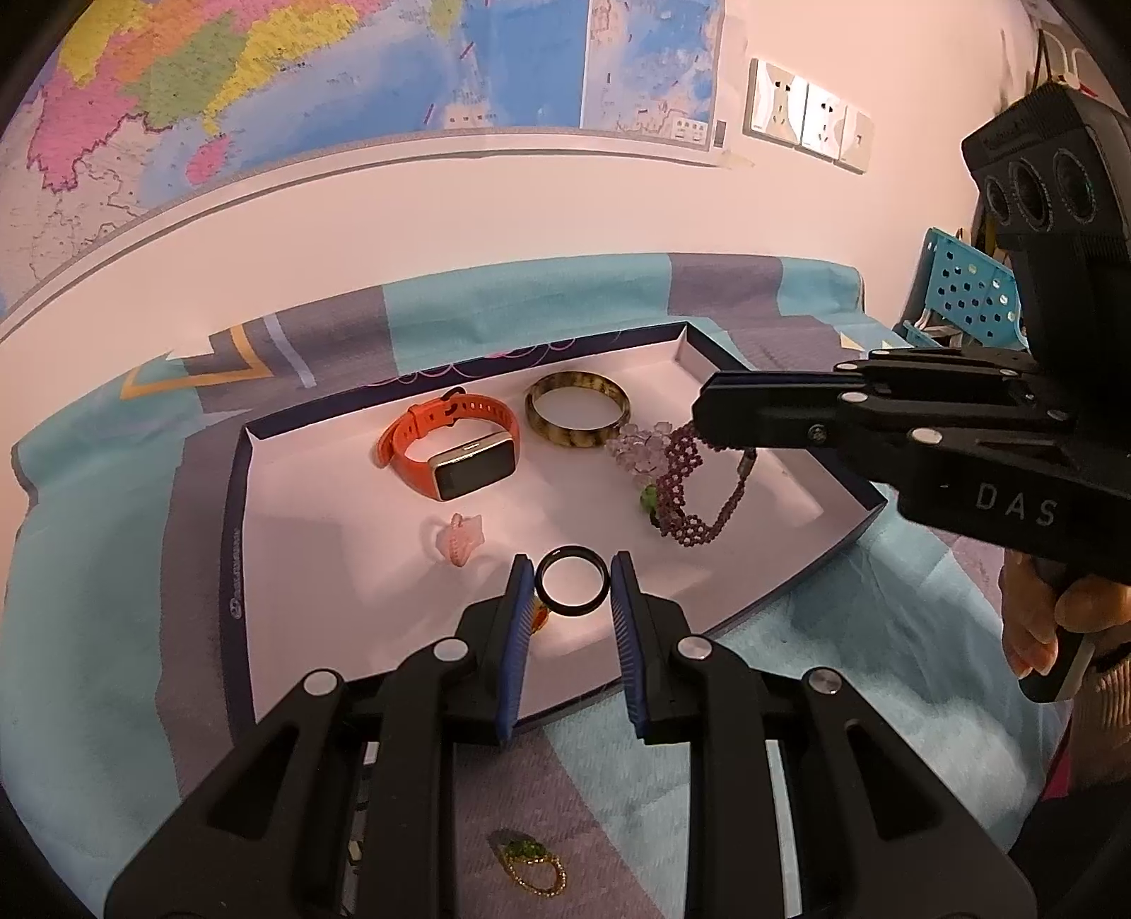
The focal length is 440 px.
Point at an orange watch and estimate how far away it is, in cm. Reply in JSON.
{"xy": [469, 467], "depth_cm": 19.9}
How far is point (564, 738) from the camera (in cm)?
13.3
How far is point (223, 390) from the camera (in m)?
0.255
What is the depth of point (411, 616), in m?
0.160
